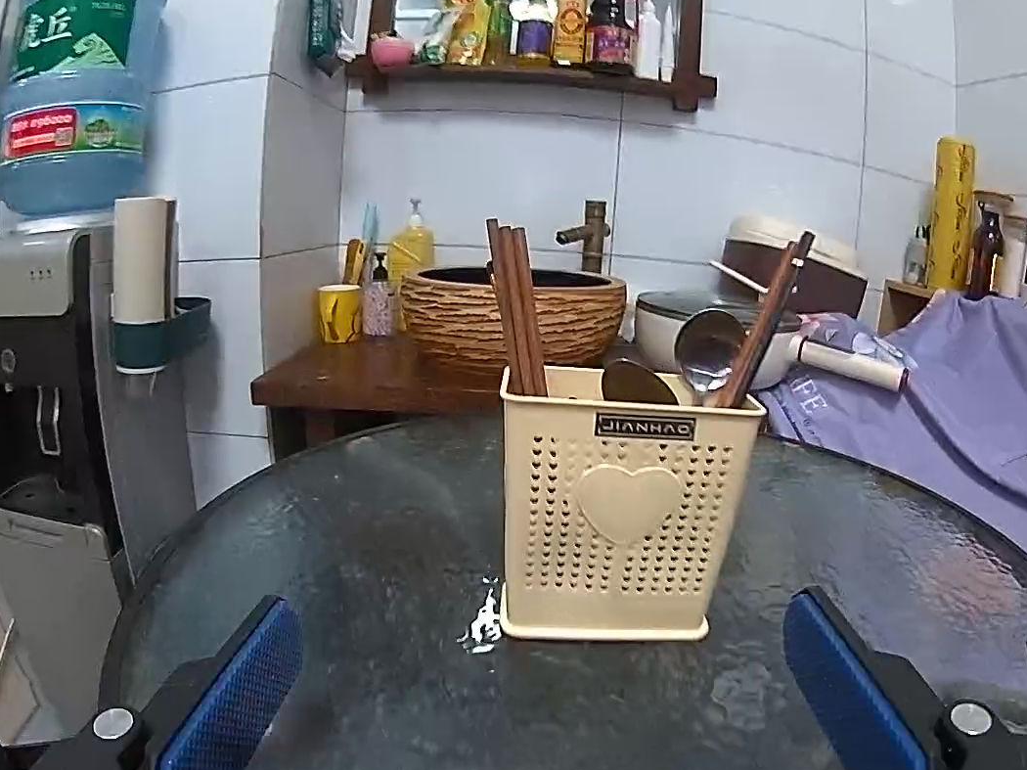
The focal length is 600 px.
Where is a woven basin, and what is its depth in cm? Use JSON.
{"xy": [450, 305], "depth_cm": 87.0}
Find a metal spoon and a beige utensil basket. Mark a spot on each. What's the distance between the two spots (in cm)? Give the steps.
Metal spoon: pixel (711, 337), depth ~ 35.4 cm
Beige utensil basket: pixel (619, 500), depth ~ 32.3 cm
Difference in the image plane ~ 11.2 cm
Depth difference = 35.4 - 32.3 = 3.1 cm
Distance = sqrt(difference in the image plane**2 + depth difference**2) = sqrt(11.2**2 + 3.1**2) = 11.6 cm
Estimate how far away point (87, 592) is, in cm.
69.6
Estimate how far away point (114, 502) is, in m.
0.70
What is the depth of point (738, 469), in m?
0.32
